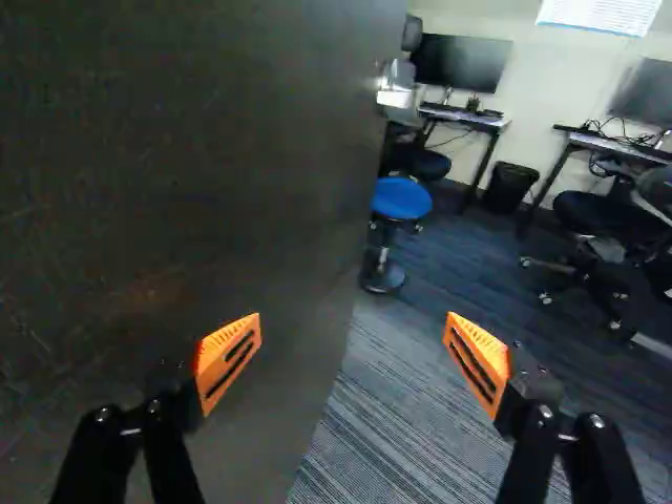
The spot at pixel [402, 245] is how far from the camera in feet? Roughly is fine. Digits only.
6
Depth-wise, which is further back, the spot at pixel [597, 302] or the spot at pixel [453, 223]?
spot at pixel [453, 223]
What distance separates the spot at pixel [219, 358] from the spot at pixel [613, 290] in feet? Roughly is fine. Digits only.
8
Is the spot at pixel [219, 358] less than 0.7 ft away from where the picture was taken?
Yep.
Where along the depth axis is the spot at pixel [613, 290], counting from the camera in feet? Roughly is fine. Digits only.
5
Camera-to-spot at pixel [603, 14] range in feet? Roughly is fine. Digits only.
5
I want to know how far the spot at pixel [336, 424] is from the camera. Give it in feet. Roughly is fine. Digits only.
3
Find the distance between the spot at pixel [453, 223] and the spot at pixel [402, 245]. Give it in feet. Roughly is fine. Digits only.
2
